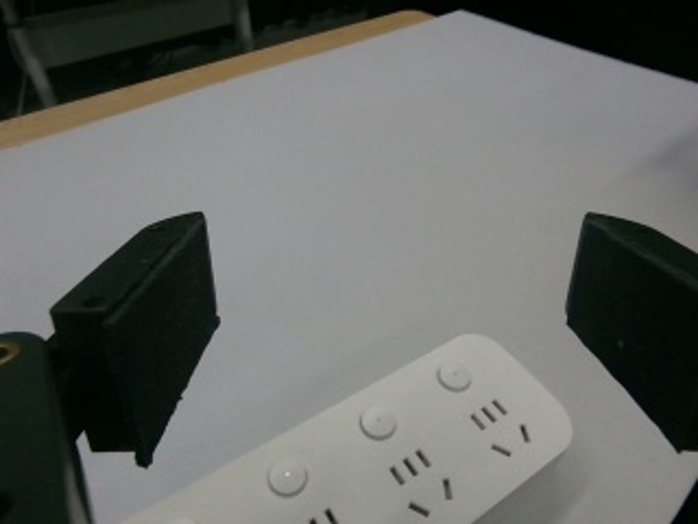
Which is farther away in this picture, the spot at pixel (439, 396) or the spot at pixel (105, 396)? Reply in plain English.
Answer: When the spot at pixel (439, 396) and the spot at pixel (105, 396) are compared by camera distance, the farther is the spot at pixel (439, 396).
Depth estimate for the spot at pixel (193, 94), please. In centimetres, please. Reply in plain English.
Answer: The estimated depth of the spot at pixel (193, 94) from the camera is 49.4 centimeters.
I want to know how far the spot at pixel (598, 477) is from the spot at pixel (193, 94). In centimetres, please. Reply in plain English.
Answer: distance from the spot at pixel (598, 477) to the spot at pixel (193, 94) is roughly 47.9 centimeters
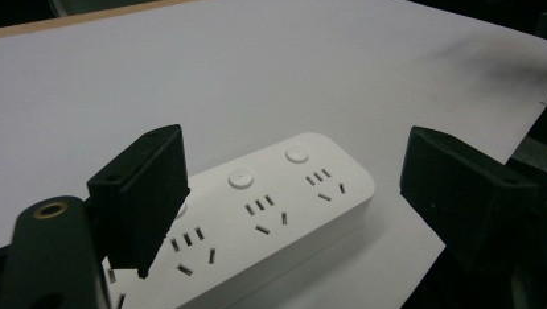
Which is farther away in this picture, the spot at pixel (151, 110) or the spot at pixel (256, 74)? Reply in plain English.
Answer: When the spot at pixel (151, 110) and the spot at pixel (256, 74) are compared by camera distance, the farther is the spot at pixel (256, 74).
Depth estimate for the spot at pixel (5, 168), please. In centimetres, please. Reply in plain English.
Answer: The estimated depth of the spot at pixel (5, 168) from the camera is 21.3 centimeters.
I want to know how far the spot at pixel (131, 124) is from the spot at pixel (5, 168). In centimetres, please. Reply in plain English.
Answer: distance from the spot at pixel (131, 124) to the spot at pixel (5, 168) is roughly 9.2 centimeters
